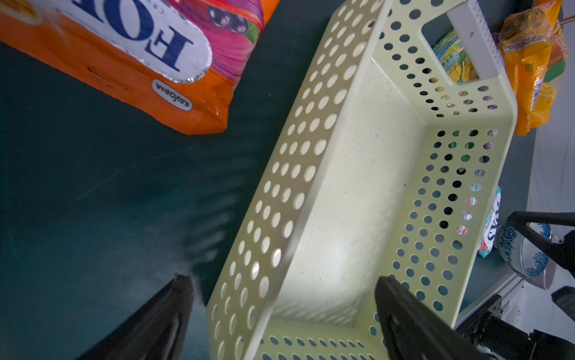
At what distance from the camera does the surface at (x=268, y=285) appear, in millimeters? No need to be exact.
95
does the surface at (x=489, y=307) sit further than 200 millimeters away from the lens
(Y/N)
Y
Quick check: how far is the surface at (x=128, y=51) from the surface at (x=48, y=29), in millimeters? No need to be exact.
35
How far off is the surface at (x=281, y=256) from the surface at (x=408, y=225), in millimeters? No need to be exact.
214
depth from camera for the surface at (x=128, y=51)
[millimeters] No need to be exact.
105
